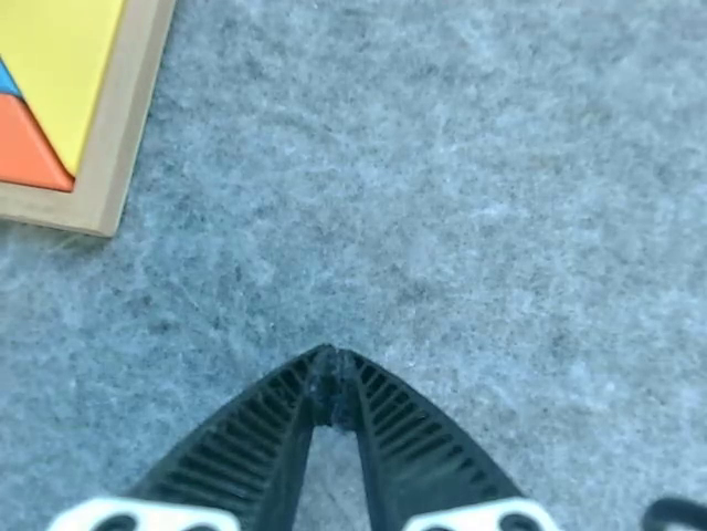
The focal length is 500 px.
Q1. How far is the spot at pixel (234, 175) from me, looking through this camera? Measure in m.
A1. 0.145 meters.

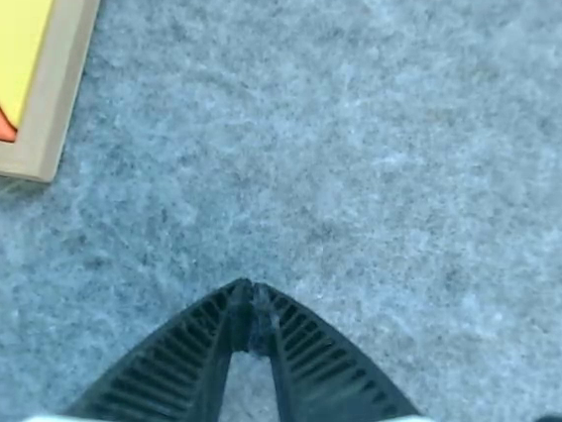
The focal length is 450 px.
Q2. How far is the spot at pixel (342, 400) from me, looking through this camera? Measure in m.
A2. 0.085 meters.

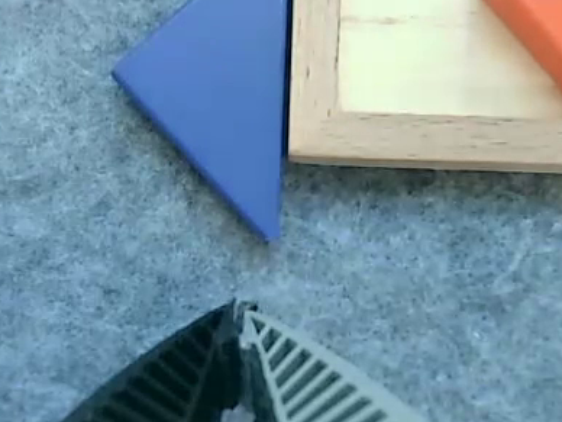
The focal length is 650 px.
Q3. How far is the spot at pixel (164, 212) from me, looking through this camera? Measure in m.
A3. 0.135 meters.

